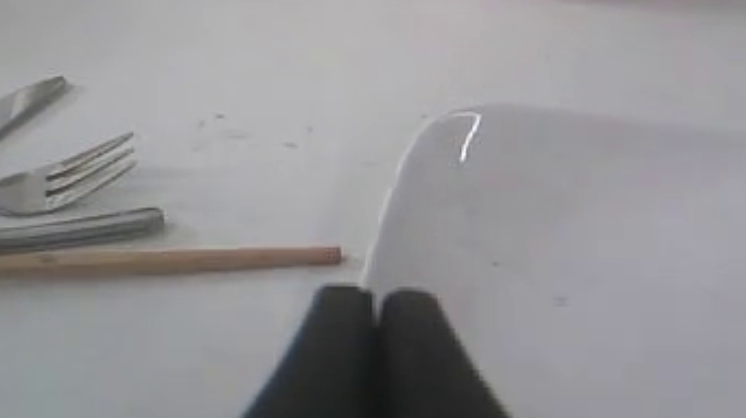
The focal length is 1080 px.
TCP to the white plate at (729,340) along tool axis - 17.7 centimeters.
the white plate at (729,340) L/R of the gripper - Right.
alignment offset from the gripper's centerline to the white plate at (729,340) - Right by 11.0 centimeters / down by 11.7 centimeters.
